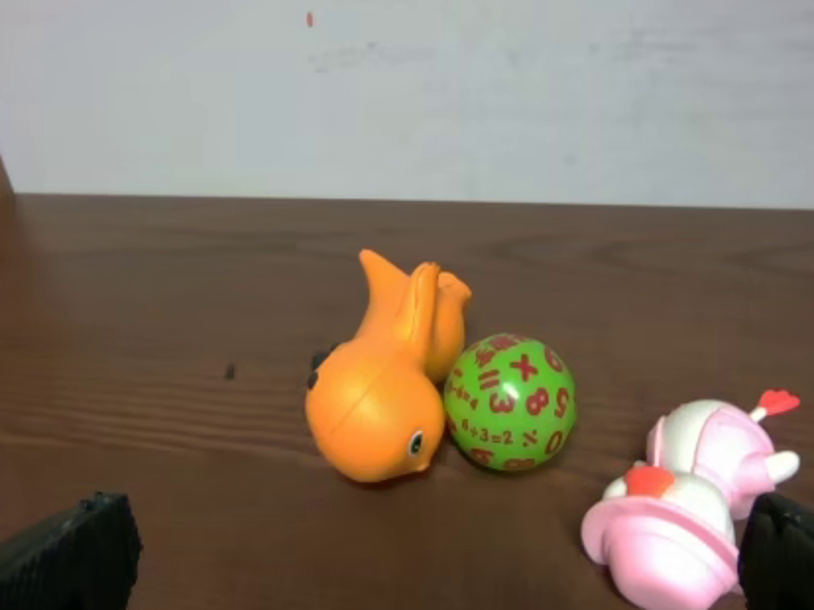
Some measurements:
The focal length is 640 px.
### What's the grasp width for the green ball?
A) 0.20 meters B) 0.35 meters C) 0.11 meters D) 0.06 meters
D)

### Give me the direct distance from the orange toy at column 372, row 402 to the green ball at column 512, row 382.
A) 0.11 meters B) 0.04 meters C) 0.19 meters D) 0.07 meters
D)

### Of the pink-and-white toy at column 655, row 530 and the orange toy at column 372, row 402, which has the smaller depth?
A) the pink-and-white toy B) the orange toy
A)

